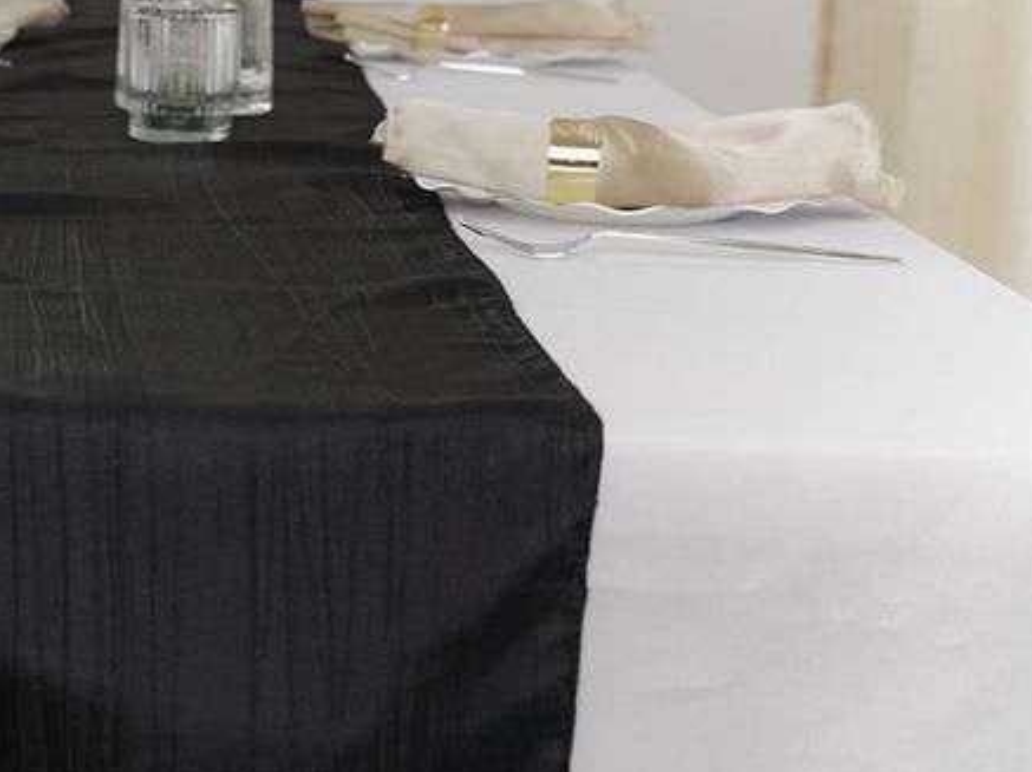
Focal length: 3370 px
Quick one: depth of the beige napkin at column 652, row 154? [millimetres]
roughly 1692 millimetres

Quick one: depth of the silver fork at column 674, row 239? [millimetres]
roughly 1636 millimetres

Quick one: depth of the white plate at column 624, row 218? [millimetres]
roughly 1665 millimetres

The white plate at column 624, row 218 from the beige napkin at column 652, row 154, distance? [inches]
roughly 2 inches

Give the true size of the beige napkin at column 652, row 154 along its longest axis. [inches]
roughly 11 inches

